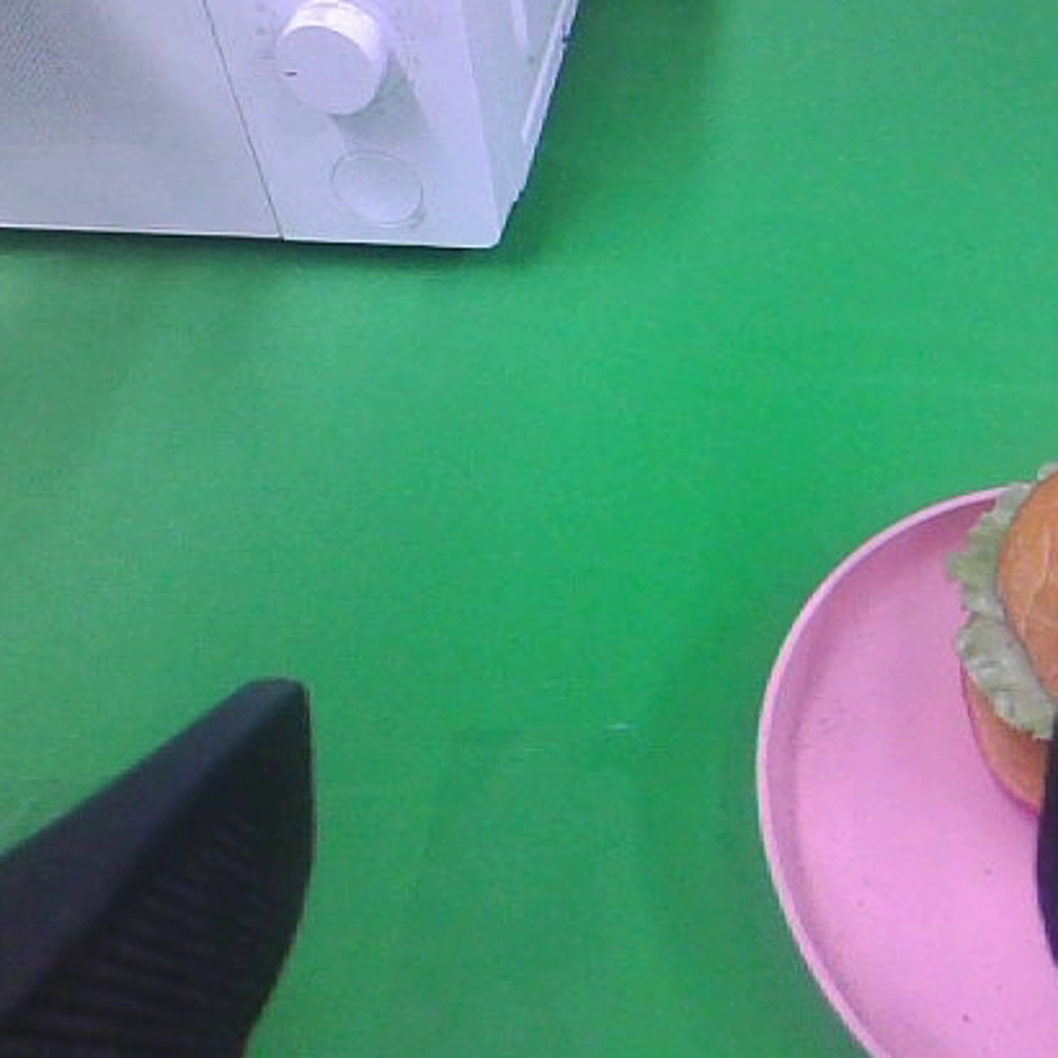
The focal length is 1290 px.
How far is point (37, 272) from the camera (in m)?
0.533
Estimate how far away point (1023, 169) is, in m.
0.573
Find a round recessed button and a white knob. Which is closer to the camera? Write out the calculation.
Round recessed button: pixel (383, 192), depth ≈ 50.2 cm
White knob: pixel (331, 45), depth ≈ 44.0 cm
Compare the depths: 44.0 < 50.2
Closer to the camera: white knob
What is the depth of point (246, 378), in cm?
49.3
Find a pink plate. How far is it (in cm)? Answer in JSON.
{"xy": [899, 845], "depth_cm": 36.5}
